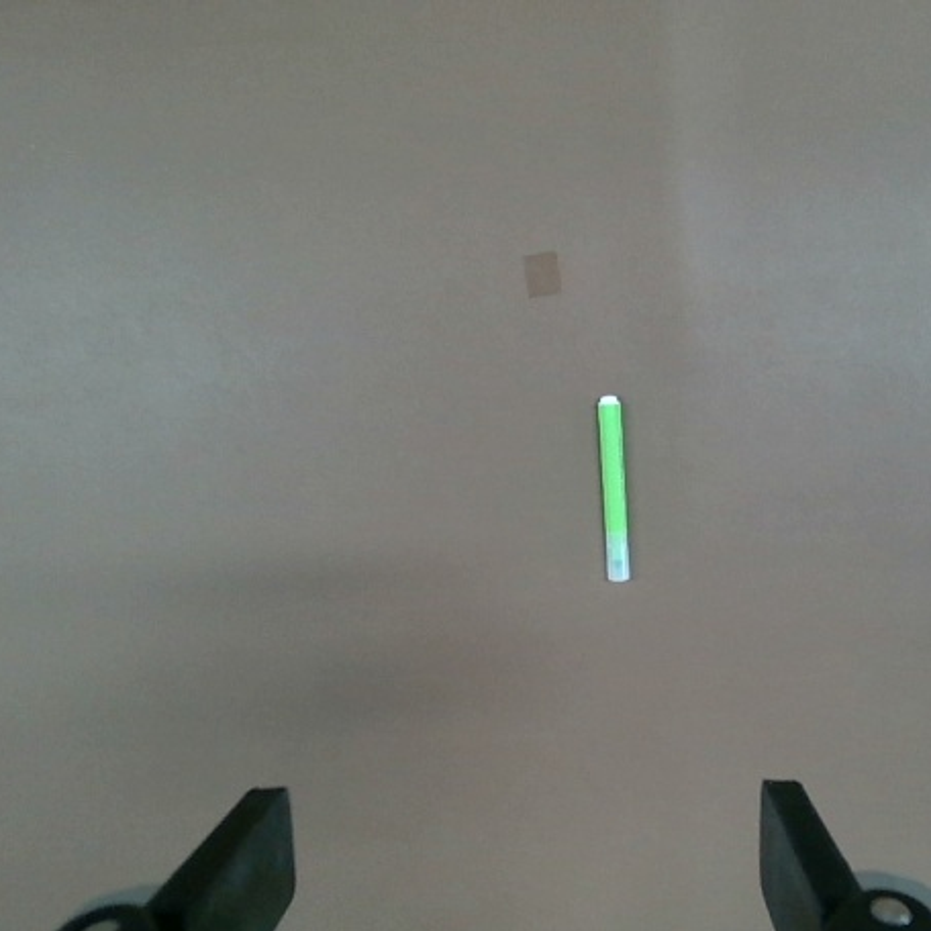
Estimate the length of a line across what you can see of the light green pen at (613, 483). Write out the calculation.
Real size: about 13.2 cm
Endpoints: (609, 396), (619, 580)
Size in pixels = sqrt((619 - 609)^2 + (580 - 396)^2) = 184 px
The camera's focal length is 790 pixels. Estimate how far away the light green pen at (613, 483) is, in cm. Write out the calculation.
Distance from the camera = focal length * real size / size in pixels = 790 * 13.2 / 184 = 56.7 cm
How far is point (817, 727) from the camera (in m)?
0.586
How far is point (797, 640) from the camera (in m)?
0.580
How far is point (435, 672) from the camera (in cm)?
58.8
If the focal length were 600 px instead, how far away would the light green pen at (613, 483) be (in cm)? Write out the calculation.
Distance from the camera = focal length * real size / size in pixels = 600 * 13.2 / 184 = 43.0 cm
